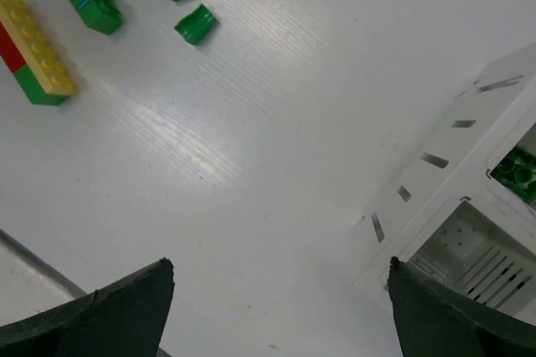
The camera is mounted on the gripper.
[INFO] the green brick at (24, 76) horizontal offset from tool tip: left: 244 millimeters
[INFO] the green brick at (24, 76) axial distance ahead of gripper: 239 millimeters
